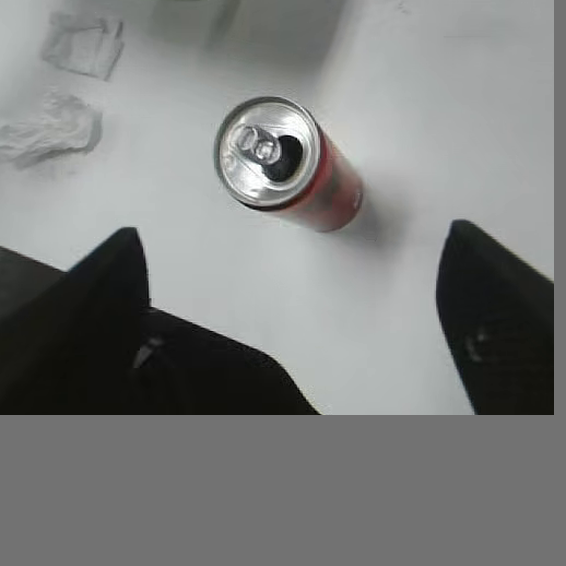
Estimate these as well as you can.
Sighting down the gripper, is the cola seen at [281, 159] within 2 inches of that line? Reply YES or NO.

YES

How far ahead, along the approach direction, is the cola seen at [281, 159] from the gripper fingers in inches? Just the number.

5

